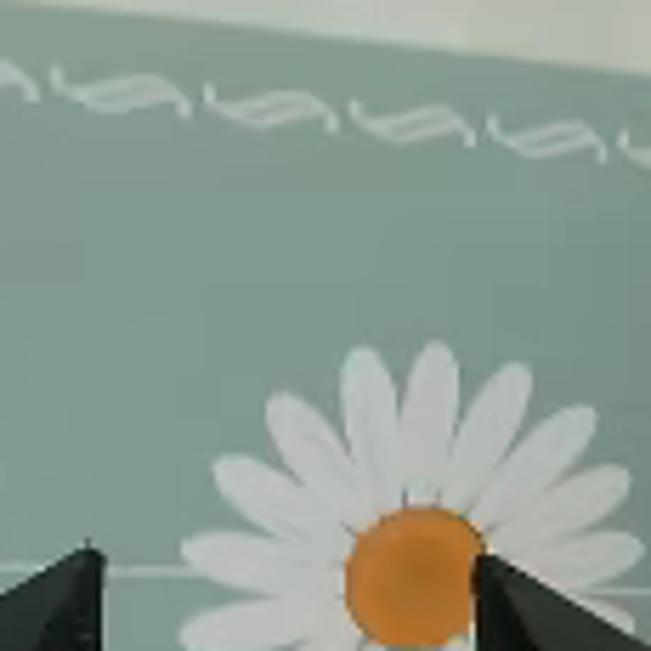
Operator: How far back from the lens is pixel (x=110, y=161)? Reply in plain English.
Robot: Pixel (x=110, y=161) is at a depth of 0.313 metres.
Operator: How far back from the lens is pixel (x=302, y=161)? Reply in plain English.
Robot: Pixel (x=302, y=161) is at a depth of 0.323 metres.
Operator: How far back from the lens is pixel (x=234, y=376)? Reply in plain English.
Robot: Pixel (x=234, y=376) is at a depth of 0.322 metres.
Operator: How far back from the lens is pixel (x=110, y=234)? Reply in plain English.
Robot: Pixel (x=110, y=234) is at a depth of 0.314 metres.
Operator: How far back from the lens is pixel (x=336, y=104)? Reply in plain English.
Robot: Pixel (x=336, y=104) is at a depth of 0.324 metres.
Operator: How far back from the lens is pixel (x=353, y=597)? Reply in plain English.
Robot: Pixel (x=353, y=597) is at a depth of 0.332 metres.
